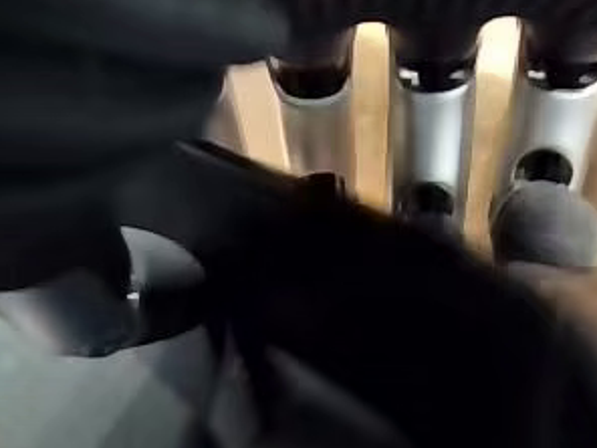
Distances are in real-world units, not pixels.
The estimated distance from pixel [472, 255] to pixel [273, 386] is 5.3 centimetres.
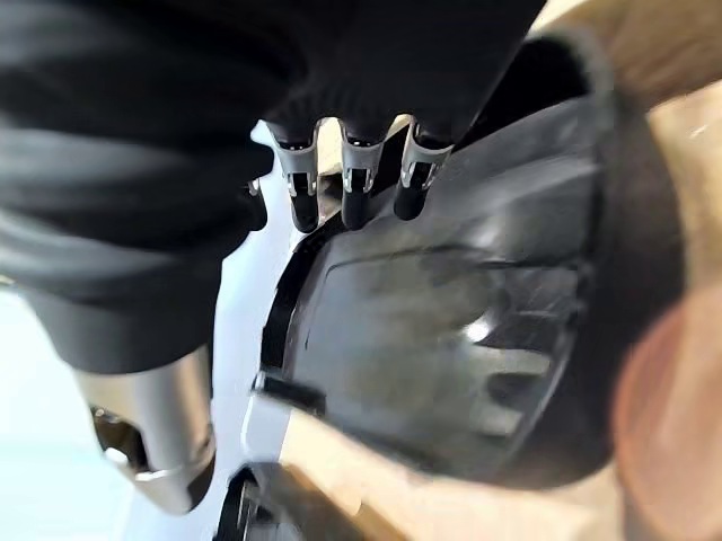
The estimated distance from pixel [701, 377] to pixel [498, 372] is 6.1 centimetres.
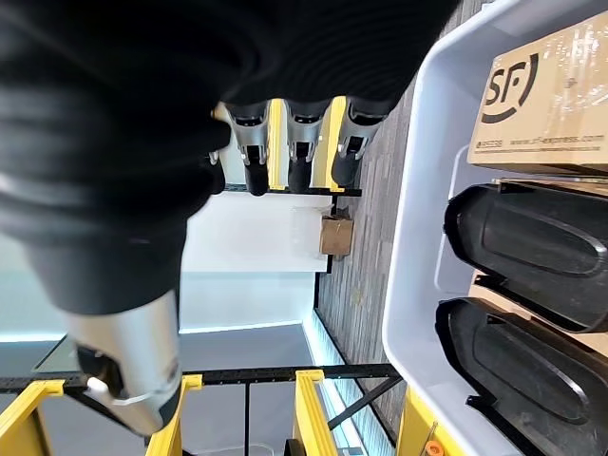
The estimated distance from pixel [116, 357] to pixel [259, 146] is 11.4 centimetres.
